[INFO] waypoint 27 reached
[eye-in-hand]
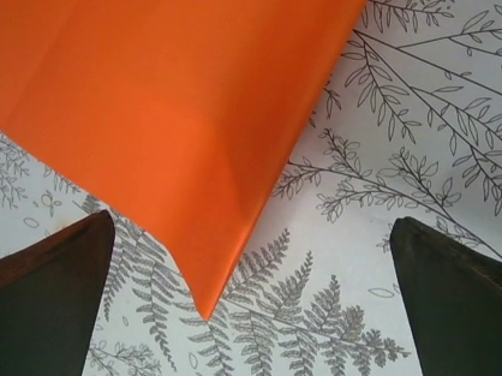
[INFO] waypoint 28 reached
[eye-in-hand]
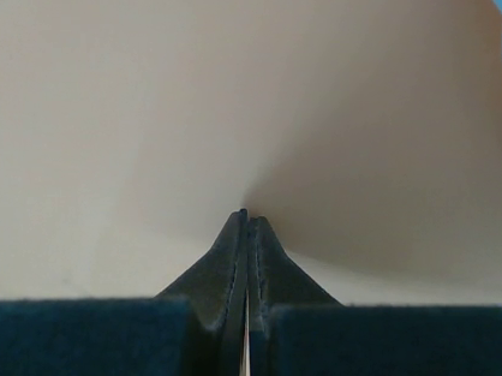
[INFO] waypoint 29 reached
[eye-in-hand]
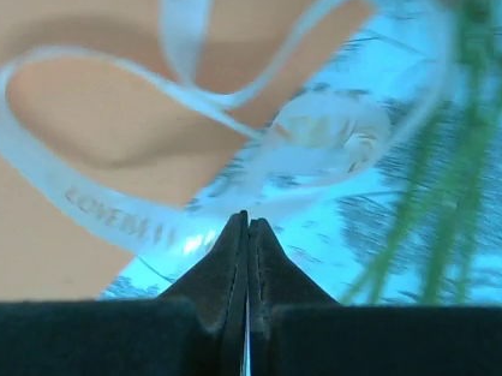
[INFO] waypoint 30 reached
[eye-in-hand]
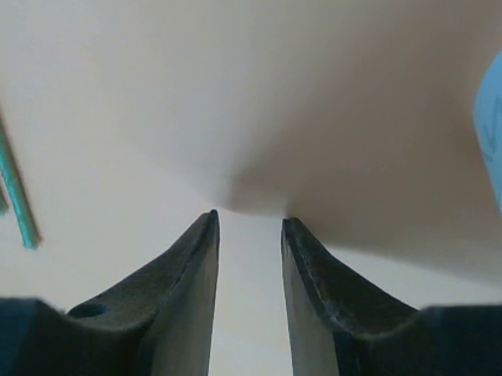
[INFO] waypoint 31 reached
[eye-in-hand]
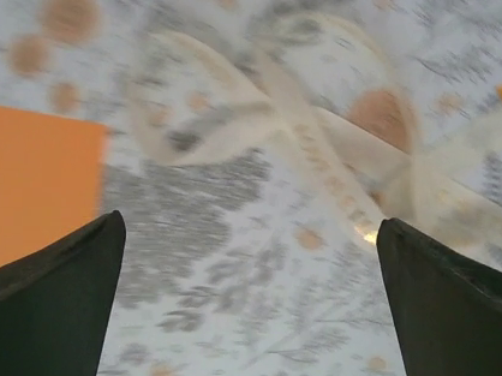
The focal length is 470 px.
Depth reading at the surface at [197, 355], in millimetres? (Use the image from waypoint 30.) 99
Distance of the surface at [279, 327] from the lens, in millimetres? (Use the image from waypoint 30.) 176
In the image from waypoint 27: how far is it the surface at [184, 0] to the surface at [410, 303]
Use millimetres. 136
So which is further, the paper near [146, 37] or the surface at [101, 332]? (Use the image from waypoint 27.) surface at [101, 332]
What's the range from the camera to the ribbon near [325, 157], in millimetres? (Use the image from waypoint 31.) 310
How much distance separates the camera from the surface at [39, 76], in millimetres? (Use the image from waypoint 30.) 161
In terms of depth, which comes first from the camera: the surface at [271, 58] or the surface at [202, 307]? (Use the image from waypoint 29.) surface at [202, 307]
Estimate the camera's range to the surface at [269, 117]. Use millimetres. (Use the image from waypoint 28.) 137
